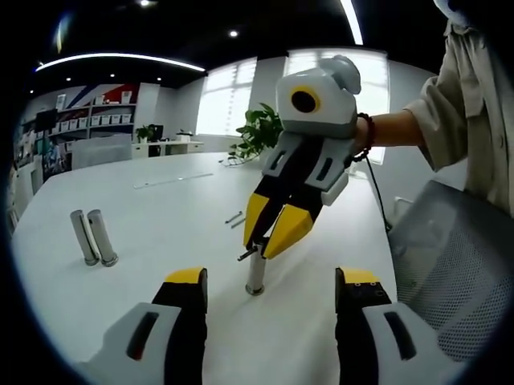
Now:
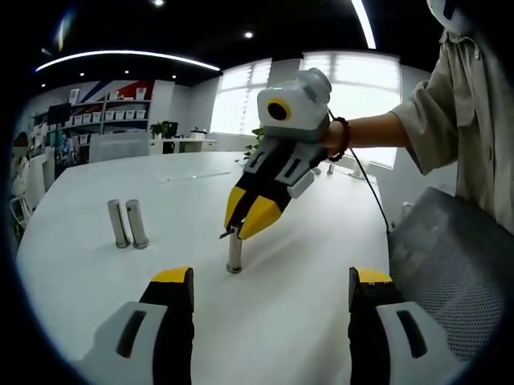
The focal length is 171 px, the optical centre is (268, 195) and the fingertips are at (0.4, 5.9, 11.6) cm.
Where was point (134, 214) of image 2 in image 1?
[97, 226]
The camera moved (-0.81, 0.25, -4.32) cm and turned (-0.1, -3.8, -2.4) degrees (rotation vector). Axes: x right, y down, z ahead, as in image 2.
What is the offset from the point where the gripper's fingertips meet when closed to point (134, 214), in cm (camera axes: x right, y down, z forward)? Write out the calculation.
Match in image 1: (97, 226)
Lens distortion: too large to triangulate
Depth ≈ 16.4 cm
Right of the camera ≈ -16.9 cm
Down from the camera ≈ 2.3 cm
From the fingertips = (right, down, depth) - fingertips = (-16.9, 2.3, 16.4) - (0.4, 5.9, 11.6) = (-17.3, -3.6, 4.8) cm
Between the fingers? no
